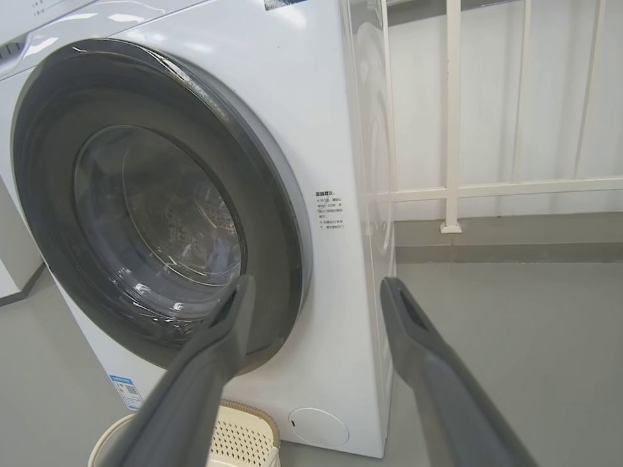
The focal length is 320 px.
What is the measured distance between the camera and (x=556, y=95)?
2.992 feet

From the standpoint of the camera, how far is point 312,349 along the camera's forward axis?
0.445 m

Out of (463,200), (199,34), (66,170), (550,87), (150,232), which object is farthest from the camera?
(463,200)

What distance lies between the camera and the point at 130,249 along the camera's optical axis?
53.6cm

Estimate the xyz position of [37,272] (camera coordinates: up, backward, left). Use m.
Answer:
(-0.192, -1.496, 1.336)

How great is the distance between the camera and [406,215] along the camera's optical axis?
46.86 inches

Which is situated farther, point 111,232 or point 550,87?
point 550,87

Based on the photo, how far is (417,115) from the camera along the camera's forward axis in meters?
1.013

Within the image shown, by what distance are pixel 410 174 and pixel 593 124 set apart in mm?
539

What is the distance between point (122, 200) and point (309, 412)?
45.3 centimetres

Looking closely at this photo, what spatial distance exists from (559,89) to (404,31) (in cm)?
48.2

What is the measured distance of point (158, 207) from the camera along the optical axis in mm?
501

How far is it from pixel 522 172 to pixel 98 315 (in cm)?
119.9

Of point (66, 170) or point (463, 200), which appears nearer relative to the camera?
point (66, 170)

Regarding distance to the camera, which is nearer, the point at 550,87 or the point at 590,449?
the point at 590,449

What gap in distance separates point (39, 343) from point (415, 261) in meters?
1.281

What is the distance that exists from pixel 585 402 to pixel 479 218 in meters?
0.737

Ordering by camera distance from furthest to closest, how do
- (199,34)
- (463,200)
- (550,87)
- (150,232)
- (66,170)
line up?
(463,200), (550,87), (150,232), (66,170), (199,34)

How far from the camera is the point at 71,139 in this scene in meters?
0.393

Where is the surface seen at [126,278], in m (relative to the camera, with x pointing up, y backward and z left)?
(-0.074, -0.513, 0.302)

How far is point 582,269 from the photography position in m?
0.937

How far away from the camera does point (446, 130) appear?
1004 mm

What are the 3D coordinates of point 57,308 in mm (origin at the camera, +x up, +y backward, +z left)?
(-285, -1170, 964)
